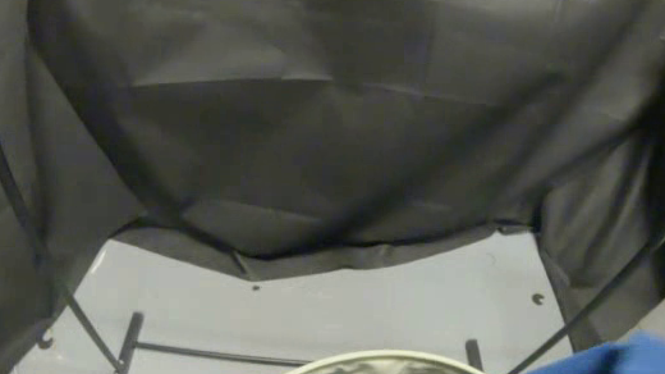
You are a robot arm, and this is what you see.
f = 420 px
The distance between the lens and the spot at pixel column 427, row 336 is 0.967 m.
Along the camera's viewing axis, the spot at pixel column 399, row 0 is 0.787 m out.
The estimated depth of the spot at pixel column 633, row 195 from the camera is 1.048 m.
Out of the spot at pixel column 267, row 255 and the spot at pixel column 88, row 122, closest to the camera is the spot at pixel column 88, row 122.
